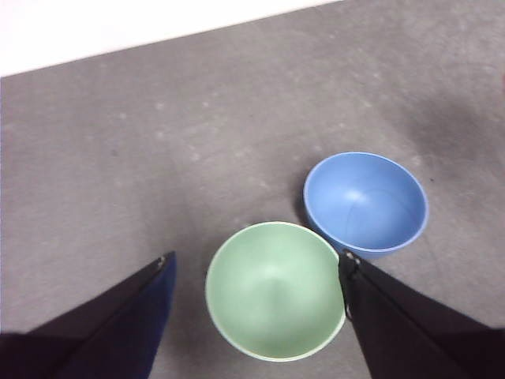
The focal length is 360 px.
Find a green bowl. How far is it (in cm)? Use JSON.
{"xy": [274, 296], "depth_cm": 44.0}
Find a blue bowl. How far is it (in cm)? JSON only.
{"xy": [367, 204], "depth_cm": 50.7}
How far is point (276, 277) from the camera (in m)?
0.450
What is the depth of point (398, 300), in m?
0.092
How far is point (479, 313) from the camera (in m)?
0.434
